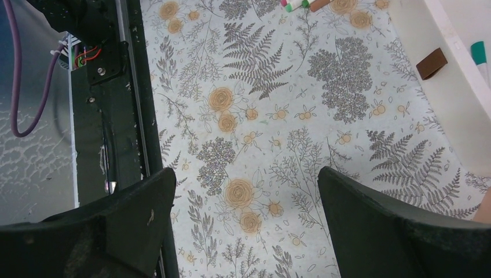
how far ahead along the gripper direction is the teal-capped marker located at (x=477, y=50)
200 millimeters in the pointing direction.
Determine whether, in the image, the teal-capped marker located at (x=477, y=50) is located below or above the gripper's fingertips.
The teal-capped marker located at (x=477, y=50) appears above the gripper's fingertips in the image.
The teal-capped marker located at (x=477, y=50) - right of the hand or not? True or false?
true
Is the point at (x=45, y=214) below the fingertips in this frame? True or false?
True.
